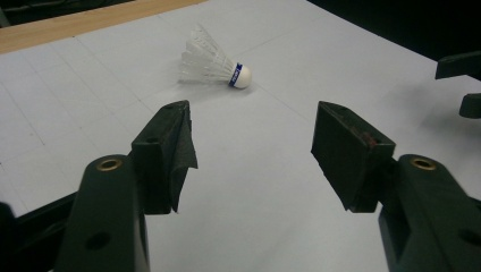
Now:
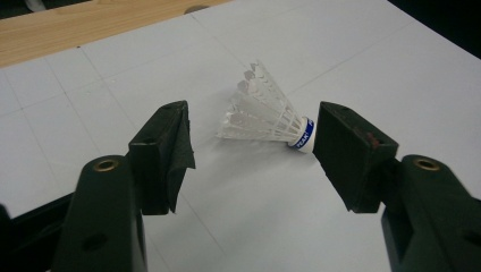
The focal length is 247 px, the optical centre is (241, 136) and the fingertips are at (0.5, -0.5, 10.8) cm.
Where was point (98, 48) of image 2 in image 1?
[88, 36]
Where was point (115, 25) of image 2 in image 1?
[99, 26]
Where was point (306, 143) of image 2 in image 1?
[239, 77]
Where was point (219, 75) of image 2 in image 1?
[178, 49]
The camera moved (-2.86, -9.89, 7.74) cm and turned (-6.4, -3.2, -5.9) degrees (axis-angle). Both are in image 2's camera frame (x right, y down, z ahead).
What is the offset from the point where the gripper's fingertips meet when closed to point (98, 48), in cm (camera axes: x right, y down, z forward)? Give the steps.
In image 1: (88, 36)
Lens distortion: small
Corrected for the turn = (88, 36) rotated by (6.4, 3.2, 5.9) degrees = (111, -9)
Disparity in y = -9 - 48 = -57 px
Pixels from centre = -9 - 136 = -145 px
Depth = (focal length × move down - pixels from centre × move ahead) / disparity = (247 × (-9.89) - (-145) × 7.74) / (-57) = (-2442.83 - (-1122.3)) / (-57) = -1320.53 / (-57) = 23.2 cm
Right of the camera ≈ -13.6 cm
Down from the camera ≈ -8.4 cm
From the fingertips = (right, down, depth) - fingertips = (-13.6, -8.4, 23.2) - (0.5, -0.5, 10.8) = (-14.1, -7.9, 12.4) cm
Between the fingers? no
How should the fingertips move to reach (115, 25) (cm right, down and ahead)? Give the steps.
In image 1: (99, 26)
Lens distortion: small
Corrected for the turn = (99, 26) rotated by (6.4, 3.2, 5.9) degrees = (123, -19)
Disparity in y = -19 - 25 = -44 px
Pixels from centre = -19 - 136 = -155 px
Depth = (focal length × move down - pixels from centre × move ahead) / disparity = (247 × (-9.89) - (-155) × 7.74) / (-44) = (-2442.83 - (-1199.7)) / (-44) = -1243.13 / (-44) = 28.3 cm
Right of the camera ≈ -14.6 cm
Down from the camera ≈ -12.8 cm
From the fingertips = (right, down, depth) - fingertips = (-14.6, -12.8, 28.3) - (0.5, -0.5, 10.8) = (-15.1, -12.3, 17.5) cm
Between the fingers? no
